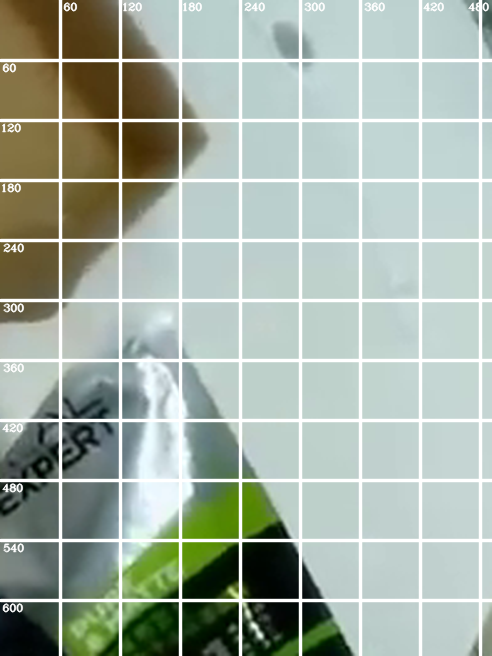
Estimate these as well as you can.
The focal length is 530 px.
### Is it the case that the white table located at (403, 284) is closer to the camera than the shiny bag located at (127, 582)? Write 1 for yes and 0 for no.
0

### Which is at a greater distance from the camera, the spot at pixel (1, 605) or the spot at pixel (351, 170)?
The spot at pixel (351, 170)

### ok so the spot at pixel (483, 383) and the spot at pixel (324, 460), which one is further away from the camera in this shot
The spot at pixel (483, 383)

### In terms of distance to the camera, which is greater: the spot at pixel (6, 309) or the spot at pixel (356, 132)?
The spot at pixel (356, 132)

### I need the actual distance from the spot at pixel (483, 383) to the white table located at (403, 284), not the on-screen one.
19.6 centimeters

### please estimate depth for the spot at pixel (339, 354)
34.8 centimeters

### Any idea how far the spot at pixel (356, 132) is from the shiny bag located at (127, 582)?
36.7 centimeters

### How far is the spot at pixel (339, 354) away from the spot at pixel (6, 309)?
27.1 centimeters

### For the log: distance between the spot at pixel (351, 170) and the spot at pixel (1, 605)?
35.8 centimeters

